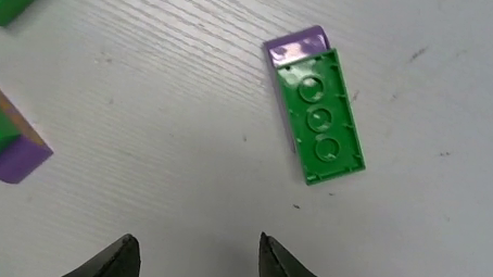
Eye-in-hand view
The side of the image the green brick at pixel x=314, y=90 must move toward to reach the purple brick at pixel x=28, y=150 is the left.
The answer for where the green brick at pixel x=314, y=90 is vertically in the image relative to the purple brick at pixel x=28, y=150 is up.
